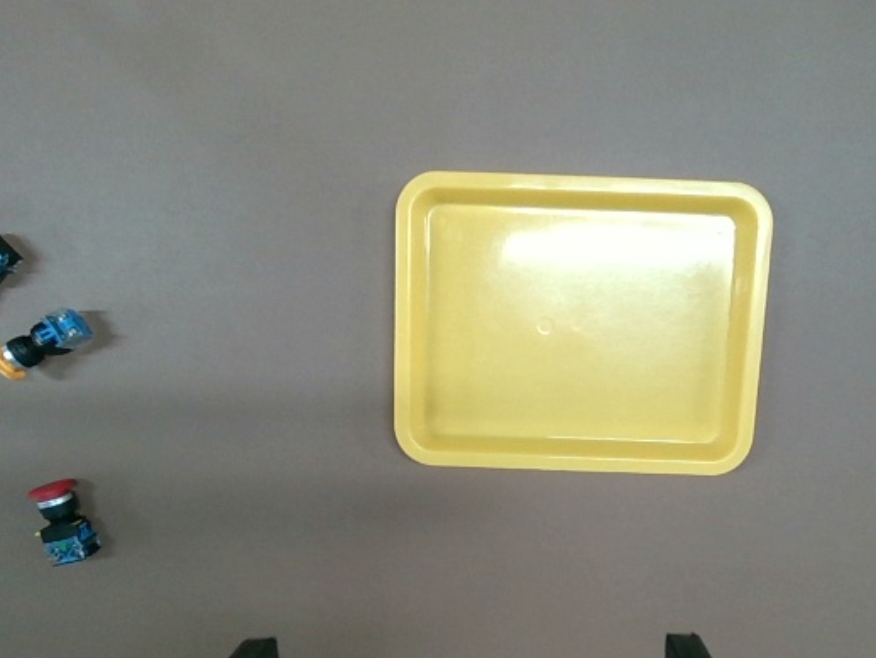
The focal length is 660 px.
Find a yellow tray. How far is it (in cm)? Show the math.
Location: (582, 313)
Opposite edges: (395, 317), (761, 330)
Size in the image = sqrt((761 - 395)^2 + (330 - 317)^2) = 366 px
Physical size: about 33.1 cm
Distance from the camera = focal length * physical size / size in the image = 660 * 33.1 / 366 = 59.7 cm
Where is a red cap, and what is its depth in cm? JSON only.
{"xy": [48, 491], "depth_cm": 62.7}
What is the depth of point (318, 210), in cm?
60.4
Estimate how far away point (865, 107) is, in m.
0.580
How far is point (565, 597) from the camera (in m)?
0.660
